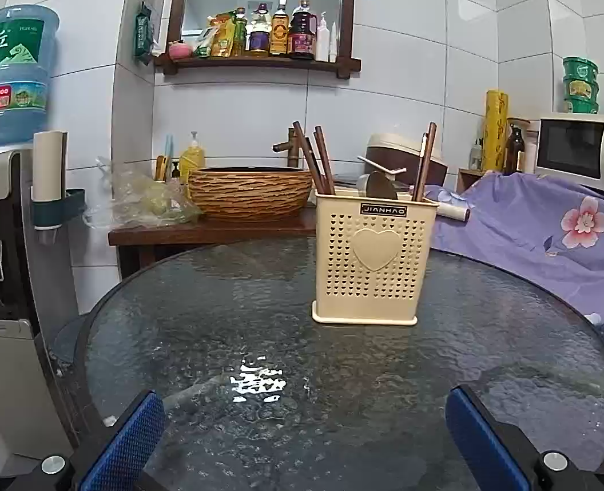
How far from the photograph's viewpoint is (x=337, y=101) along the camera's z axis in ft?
4.268

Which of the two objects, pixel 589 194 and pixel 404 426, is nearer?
pixel 404 426

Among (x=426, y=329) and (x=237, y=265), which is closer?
(x=426, y=329)

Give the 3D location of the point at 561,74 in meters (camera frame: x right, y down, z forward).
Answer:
(1.012, -0.723, 0.990)

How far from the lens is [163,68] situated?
115.1cm

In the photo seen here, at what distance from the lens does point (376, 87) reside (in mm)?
1305

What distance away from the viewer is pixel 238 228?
0.918 meters

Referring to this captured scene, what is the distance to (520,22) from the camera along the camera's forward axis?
1.108 meters

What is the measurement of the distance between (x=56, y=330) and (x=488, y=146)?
1653 mm

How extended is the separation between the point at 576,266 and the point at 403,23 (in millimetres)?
1159

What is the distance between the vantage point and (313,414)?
26.4 centimetres

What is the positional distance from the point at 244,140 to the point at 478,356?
116.2 centimetres

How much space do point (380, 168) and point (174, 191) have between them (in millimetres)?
615

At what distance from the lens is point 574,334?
0.396 metres

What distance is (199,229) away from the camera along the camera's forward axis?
0.900 meters

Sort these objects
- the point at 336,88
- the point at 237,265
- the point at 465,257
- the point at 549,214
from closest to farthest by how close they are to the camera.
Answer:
the point at 237,265, the point at 465,257, the point at 549,214, the point at 336,88

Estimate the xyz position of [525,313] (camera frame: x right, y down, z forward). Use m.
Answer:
(0.355, 0.098, 0.469)
